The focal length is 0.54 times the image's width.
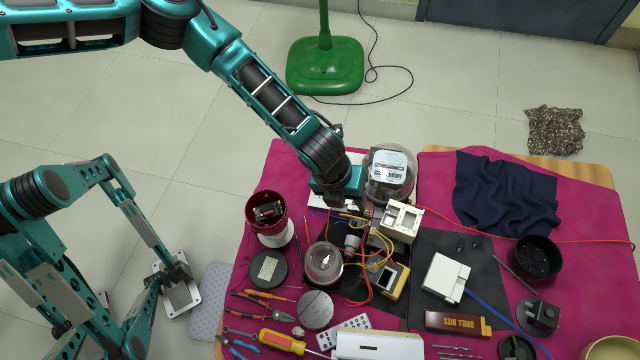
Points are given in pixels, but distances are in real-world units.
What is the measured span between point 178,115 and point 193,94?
0.128 meters

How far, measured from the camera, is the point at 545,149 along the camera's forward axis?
4.458ft

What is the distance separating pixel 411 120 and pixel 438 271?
840 mm

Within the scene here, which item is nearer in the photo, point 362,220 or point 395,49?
point 362,220

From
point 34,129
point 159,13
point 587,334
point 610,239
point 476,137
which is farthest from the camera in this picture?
point 34,129

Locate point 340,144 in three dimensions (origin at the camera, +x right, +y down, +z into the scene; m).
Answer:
(0.031, -0.053, 0.523)

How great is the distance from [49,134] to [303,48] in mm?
1181

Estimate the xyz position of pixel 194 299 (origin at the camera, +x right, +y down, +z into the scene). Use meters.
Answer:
(-0.407, 0.387, 1.137)

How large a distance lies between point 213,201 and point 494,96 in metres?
1.241

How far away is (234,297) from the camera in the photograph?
0.799 meters

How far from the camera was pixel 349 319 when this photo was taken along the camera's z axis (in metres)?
0.755

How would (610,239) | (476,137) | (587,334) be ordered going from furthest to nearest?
(476,137) → (610,239) → (587,334)

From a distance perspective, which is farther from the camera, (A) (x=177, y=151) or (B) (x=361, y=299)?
(A) (x=177, y=151)

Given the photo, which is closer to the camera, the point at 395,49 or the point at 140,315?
the point at 140,315

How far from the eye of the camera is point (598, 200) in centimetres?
85.0

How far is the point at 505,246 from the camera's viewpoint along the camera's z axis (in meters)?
0.808

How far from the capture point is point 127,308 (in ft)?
3.798

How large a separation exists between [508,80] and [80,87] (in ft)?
6.430

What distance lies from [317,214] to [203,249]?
561 millimetres

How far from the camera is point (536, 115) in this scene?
1.411 metres

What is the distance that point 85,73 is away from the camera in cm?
169.9

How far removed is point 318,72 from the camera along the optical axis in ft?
5.073

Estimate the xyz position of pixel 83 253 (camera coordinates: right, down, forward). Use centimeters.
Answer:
(-84.8, 26.4, 125.8)
